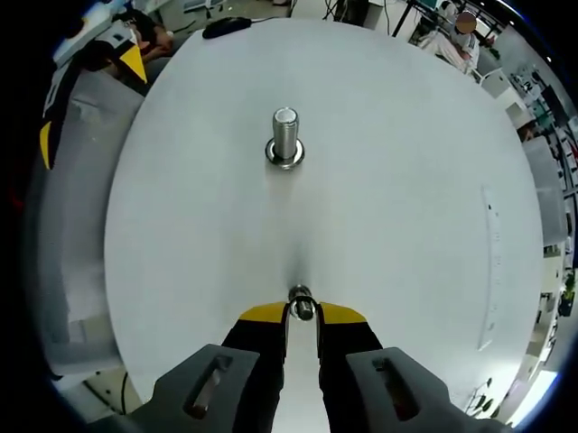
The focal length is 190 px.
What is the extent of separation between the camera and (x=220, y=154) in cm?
17.9

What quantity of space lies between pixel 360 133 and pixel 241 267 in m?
0.19

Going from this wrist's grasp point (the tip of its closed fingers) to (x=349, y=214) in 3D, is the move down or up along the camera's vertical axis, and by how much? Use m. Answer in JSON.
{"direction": "up", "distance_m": 0.067}

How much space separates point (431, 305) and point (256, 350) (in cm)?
20.2

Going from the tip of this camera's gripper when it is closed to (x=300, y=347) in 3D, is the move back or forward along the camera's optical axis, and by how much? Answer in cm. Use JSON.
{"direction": "forward", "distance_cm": 2.4}

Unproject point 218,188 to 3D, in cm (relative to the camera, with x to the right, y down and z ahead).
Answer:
(-7.5, -3.1, 17.2)

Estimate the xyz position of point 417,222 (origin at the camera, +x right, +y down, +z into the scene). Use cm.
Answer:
(13.2, 0.2, 17.7)

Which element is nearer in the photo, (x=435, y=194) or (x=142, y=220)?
(x=142, y=220)

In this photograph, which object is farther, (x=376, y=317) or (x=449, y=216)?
(x=449, y=216)

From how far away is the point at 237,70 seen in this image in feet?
0.67

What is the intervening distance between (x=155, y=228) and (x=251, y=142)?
0.14 meters

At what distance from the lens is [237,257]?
16.2 centimetres

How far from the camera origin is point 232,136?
0.18 m

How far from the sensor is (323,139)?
188 mm

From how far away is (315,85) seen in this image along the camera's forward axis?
8.02 inches

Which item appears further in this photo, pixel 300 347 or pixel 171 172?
pixel 171 172

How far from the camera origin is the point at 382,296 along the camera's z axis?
16.1 centimetres

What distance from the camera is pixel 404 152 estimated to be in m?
0.19

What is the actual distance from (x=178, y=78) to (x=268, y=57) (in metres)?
0.15

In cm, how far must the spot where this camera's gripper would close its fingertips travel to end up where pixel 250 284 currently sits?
5.5

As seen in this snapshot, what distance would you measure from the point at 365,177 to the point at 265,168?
99 millimetres

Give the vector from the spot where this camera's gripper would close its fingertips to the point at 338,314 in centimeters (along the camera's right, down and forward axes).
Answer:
(1.8, -1.4, -3.8)

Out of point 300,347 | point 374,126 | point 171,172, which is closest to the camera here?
point 300,347

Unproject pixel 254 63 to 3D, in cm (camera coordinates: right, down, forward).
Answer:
(-6.2, -23.4, 21.0)

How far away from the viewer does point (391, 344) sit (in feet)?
0.50

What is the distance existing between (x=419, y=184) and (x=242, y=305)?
22.6 cm

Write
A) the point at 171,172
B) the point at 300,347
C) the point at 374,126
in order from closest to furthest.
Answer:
the point at 300,347 → the point at 171,172 → the point at 374,126
